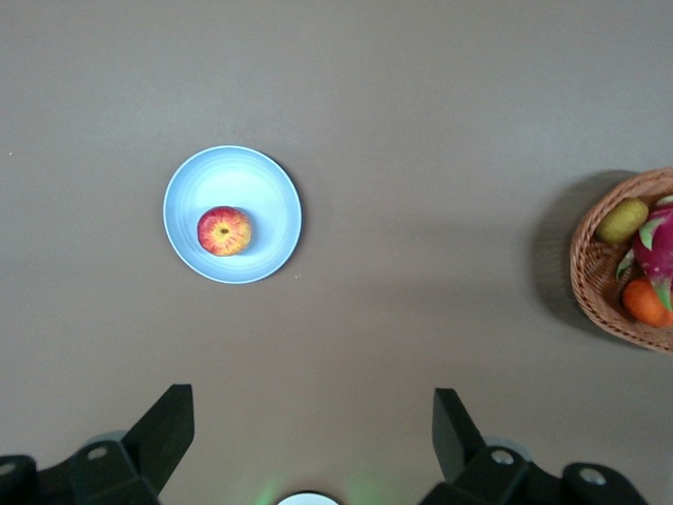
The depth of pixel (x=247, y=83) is 22 inches.
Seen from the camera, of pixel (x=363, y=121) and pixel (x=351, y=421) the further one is pixel (x=351, y=421).
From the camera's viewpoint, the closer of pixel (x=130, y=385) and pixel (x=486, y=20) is pixel (x=486, y=20).
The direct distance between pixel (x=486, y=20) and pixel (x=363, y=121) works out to 8 inches.
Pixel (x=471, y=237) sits 24 inches from the camera.
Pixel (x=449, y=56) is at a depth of 22 inches.
